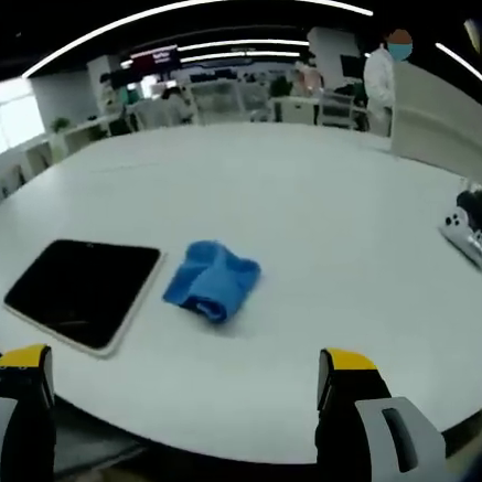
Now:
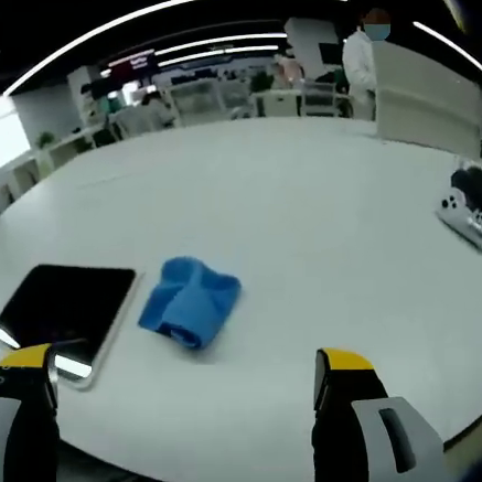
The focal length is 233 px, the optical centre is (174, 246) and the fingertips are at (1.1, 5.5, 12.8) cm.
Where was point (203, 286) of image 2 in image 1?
[226, 267]
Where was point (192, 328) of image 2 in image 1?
[219, 300]
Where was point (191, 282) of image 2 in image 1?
[215, 264]
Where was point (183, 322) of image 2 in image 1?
[211, 295]
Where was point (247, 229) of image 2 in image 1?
[266, 223]
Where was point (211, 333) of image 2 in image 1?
[234, 309]
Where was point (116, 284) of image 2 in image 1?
[140, 261]
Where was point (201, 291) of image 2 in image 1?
[224, 272]
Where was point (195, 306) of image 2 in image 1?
[220, 284]
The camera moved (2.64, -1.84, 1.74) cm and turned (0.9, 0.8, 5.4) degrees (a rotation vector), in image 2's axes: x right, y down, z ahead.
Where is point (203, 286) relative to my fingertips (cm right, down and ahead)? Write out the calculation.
In image 1: (226, 267)
Lens distortion: small
With the camera's turn undone = (226, 267) rotated by (-0.9, -0.8, -5.4) degrees = (225, 266)
Shift in x = 225 − 203 = 22 px
Pixels from centre = 225 − 174 = 51 px
Depth = (focal length × move right − pixels from centre × move ahead) ÷ shift = (233 × 2.64 − 51 × 1.74) ÷ 22 = (615.12 − 88.74) ÷ 22 = 526.38 ÷ 22 = 23.9 cm
Right of the camera = (x − centre x) × depth ÷ focal length = (203 − 174) × 23.9 ÷ 233 = 3.0 cm
Down from the camera = (y − centre y) × depth ÷ focal length = (286 − 246) × 23.9 ÷ 233 = 4.1 cm
Offset = (right, down, depth) − fingertips = (3.0, 4.1, 23.9) − (1.1, 5.5, 12.8) = (1.9, -1.4, 11.1) cm
Between the fingers? no
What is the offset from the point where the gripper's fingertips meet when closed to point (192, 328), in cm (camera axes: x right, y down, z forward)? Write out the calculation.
In image 1: (219, 300)
Lens distortion: small
With the camera's turn undone = (219, 300) rotated by (-0.9, -0.8, -5.4) degrees = (221, 299)
Shift in x = 221 − 192 = 29 px
Pixels from centre = 221 − 174 = 47 px
Depth = (focal length × move right − pixels from centre × move ahead) ÷ shift = (233 × 2.64 − 47 × 1.74) ÷ 29 = (615.12 − 81.78) ÷ 29 = 533.34 ÷ 29 = 18.4 cm
Right of the camera ≈ 1.5 cm
Down from the camera ≈ 6.8 cm
Offset = (right, down, depth) − fingertips = (1.5, 6.8, 18.4) − (1.1, 5.5, 12.8) = (0.4, 1.3, 5.6) cm
Between the fingers? no
